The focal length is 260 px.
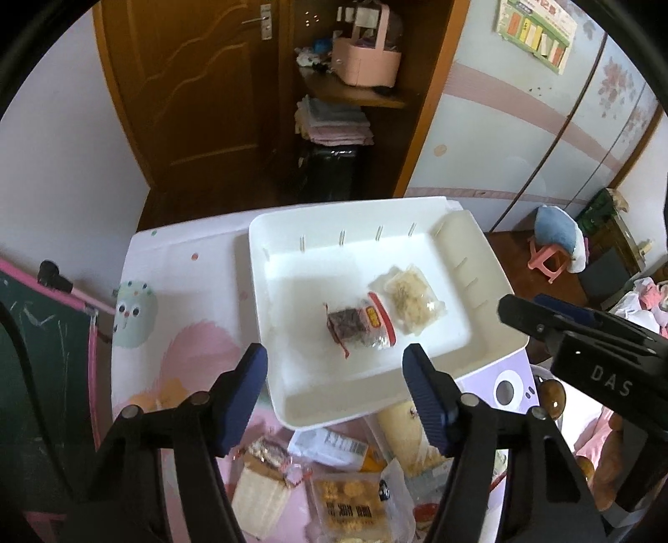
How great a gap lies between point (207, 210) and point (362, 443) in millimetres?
1336

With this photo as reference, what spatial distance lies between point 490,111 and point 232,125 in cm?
117.3

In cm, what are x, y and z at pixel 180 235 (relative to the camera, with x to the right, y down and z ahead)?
(-25.8, -8.2, 37.9)

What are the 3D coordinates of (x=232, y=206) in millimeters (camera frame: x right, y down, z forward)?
(-532, -408, 1255)

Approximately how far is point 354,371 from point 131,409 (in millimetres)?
266

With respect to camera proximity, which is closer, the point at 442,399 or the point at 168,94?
the point at 442,399

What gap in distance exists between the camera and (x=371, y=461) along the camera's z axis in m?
0.231

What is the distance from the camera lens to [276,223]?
1.035ft

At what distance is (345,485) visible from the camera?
0.204m

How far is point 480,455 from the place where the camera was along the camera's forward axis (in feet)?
0.158

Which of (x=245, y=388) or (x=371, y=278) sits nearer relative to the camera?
(x=245, y=388)

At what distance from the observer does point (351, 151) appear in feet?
3.130

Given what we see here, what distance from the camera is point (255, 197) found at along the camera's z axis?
129.1 cm

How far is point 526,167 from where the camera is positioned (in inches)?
33.64

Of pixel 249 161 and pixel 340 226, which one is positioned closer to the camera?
pixel 340 226

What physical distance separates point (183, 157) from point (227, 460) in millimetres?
1468

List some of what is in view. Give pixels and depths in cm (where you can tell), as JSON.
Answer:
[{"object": "brown door", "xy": [183, 83]}, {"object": "green chalkboard", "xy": [37, 359]}, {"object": "pale snack packet", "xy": [411, 298], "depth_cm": 32.0}, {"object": "pink basket", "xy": [367, 62], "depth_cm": 55.9}, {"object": "dark snack packet", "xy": [359, 323], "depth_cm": 31.6}, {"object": "biscuit packet", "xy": [350, 511]}]

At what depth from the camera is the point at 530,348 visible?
103.5 centimetres
